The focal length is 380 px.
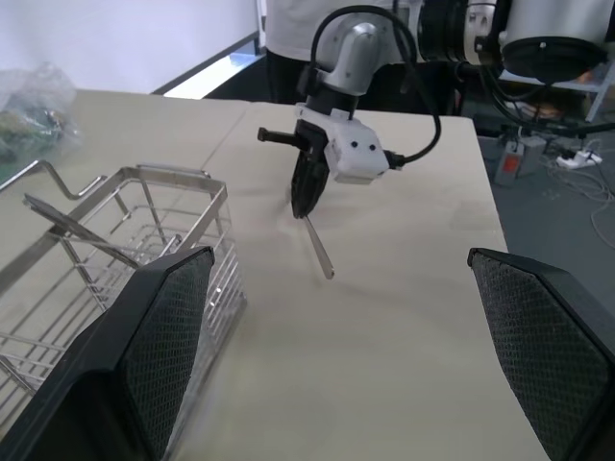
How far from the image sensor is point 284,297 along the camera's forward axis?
1.153 feet

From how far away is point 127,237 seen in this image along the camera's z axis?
412mm

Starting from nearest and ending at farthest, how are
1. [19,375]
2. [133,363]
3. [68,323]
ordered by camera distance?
[133,363] → [19,375] → [68,323]

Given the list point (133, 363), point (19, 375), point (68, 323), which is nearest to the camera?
point (133, 363)

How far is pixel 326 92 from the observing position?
1.149 feet

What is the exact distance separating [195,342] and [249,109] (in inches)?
27.18

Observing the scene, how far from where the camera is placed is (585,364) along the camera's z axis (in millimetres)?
61

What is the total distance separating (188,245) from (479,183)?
1.345 ft

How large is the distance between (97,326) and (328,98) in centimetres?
32.6

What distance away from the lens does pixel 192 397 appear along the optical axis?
0.913 ft

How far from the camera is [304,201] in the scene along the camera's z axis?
1.291 feet

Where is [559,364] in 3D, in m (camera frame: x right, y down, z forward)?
(0.045, 0.024, 0.067)

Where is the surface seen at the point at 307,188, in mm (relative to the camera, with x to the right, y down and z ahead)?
(0, -44, 386)

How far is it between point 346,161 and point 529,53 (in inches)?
6.24

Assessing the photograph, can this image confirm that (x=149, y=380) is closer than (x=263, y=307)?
Yes

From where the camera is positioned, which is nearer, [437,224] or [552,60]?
[552,60]

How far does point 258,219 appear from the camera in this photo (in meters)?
0.434

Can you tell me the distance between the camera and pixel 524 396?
0.256ft

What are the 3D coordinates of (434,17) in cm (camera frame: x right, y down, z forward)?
(10.7, -18.1, 31.6)

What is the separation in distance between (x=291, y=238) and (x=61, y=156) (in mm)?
378

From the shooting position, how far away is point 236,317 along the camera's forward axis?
33.4cm

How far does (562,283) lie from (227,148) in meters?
0.549

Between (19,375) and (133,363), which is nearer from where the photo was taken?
(133,363)
